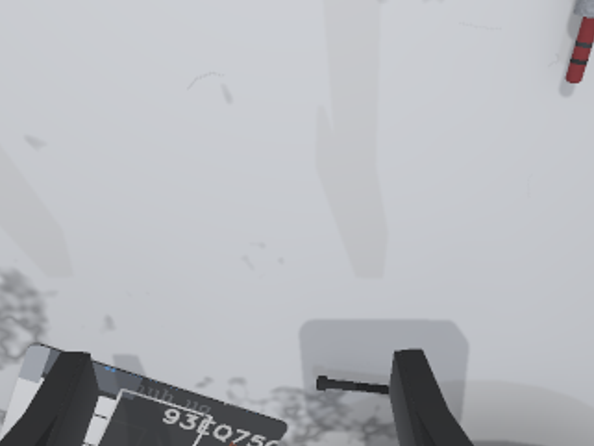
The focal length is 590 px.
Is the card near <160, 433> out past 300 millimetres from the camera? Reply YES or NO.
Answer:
NO
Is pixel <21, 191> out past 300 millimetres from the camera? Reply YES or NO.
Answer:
NO
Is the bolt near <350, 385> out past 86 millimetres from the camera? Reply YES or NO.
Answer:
YES
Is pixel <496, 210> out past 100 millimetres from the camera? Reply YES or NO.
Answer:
YES
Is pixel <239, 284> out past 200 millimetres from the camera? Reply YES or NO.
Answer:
NO
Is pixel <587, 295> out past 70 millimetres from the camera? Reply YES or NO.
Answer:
YES
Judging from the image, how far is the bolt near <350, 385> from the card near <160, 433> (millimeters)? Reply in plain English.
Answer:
67 millimetres or so.
